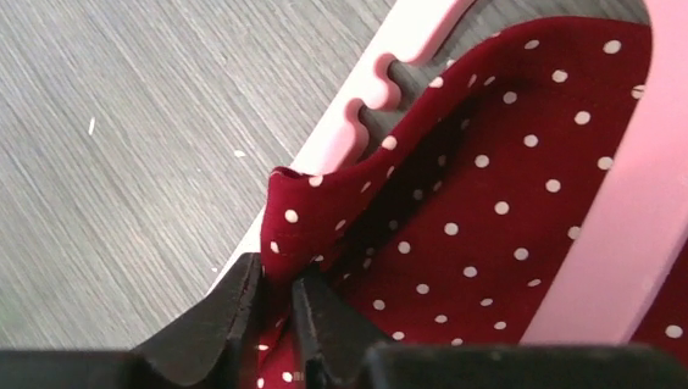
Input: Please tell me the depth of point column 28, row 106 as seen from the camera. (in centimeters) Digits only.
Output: 21.1
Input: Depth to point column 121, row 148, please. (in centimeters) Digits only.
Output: 19.5
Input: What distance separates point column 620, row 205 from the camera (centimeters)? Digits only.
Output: 11.6
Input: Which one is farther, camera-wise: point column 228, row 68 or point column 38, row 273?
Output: point column 38, row 273
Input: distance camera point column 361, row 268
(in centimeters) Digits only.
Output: 14.9
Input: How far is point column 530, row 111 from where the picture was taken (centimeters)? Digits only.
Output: 13.1
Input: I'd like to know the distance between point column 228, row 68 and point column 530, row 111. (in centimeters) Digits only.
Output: 9.3
